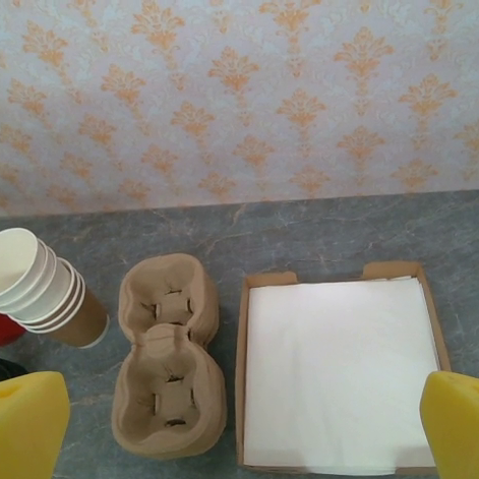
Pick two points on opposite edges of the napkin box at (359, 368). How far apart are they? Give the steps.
Actual size ~ 21.7 cm
Edge pixels: (236, 368), (450, 368)
Apparent size = 450 - 236 = 214 px
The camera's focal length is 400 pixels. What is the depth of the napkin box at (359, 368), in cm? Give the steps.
Distance from the camera = focal length * actual size / apparent size = 400 * 21.7 / 214 = 40.6 cm
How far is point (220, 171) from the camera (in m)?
0.592
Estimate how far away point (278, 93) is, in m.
0.474
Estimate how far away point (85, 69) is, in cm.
47.9
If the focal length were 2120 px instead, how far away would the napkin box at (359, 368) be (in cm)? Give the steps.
Distance from the camera = focal length * actual size / apparent size = 2120 * 21.7 / 214 = 215.0 cm
